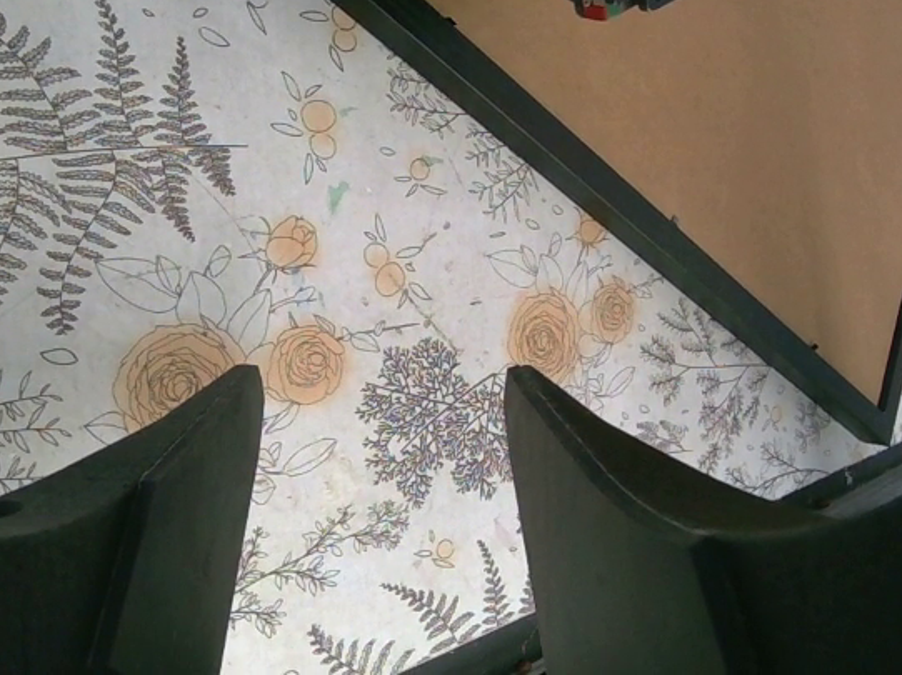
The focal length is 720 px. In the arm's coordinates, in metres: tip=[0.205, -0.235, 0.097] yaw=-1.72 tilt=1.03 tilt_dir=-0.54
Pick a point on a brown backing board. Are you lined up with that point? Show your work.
Brown backing board: pixel (754, 99)
Where the gripper would land, going straight down: (235, 351)
Error right in the picture ≈ 0.268 m
Error up in the picture ≈ 0.122 m
Picture right, in the arm's axes = (cos(yaw), sin(yaw)) = (cos(-1.72), sin(-1.72)) = (-0.149, -0.989)
Picture up, in the arm's axes = (-sin(yaw), cos(yaw)) = (0.989, -0.149)
Move = error right · picture right + error up · picture up = 0.268 · (-0.149, -0.989) + 0.122 · (0.989, -0.149) = (0.081, -0.283) m
Goal = tip + move = (0.205, -0.235) + (0.081, -0.283) = (0.286, -0.518) m
Length of the move = √(0.081² + (-0.283)²) = 0.294 m
Lined up (within 0.02 m)? 0.294 ≥ 0.02, so no
